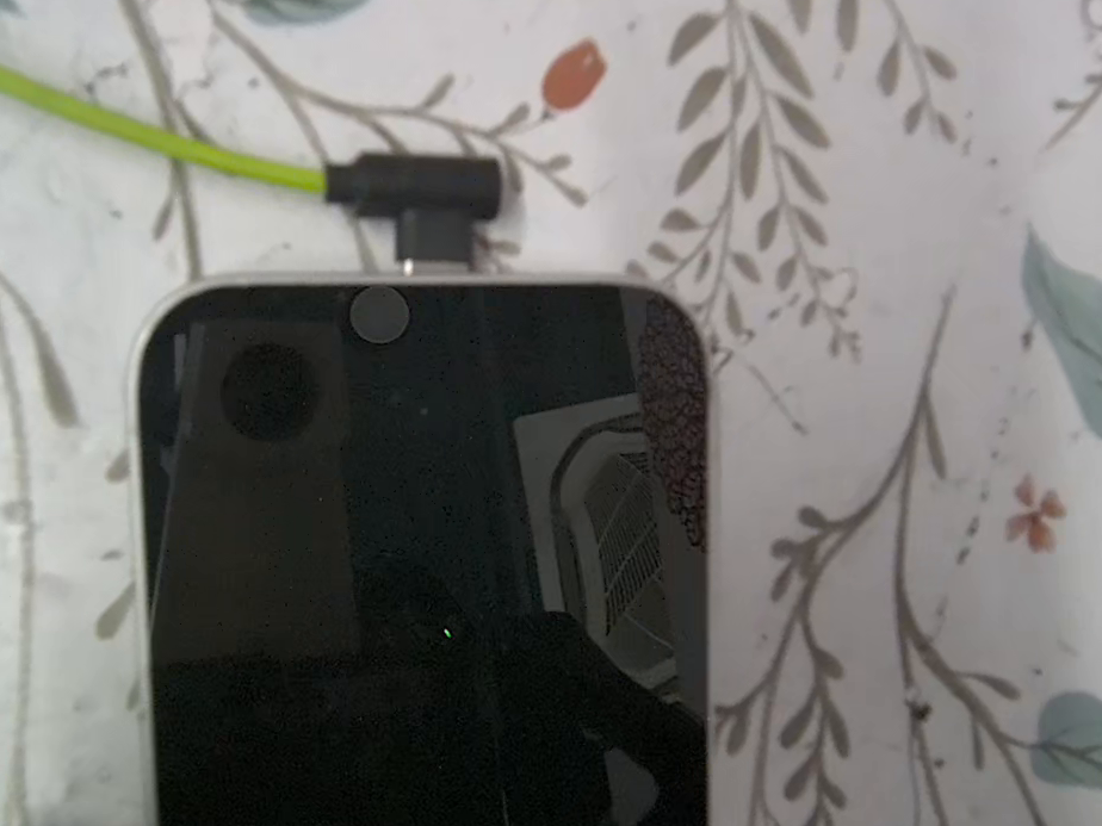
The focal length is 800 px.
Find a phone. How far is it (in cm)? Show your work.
Position in the image: (426, 455)
Edge pixels: (153, 727), (705, 728)
Span in the image = √((705 - 153)² + (728 - 727)²) = 552 px
Real span ≈ 7.3 cm
Distance from the camera = focal length · real span / span in the image = 800 · 7.3 / 552 = 10.6 cm
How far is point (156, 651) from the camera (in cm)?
9.6
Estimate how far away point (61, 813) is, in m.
0.100
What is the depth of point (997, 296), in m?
0.119
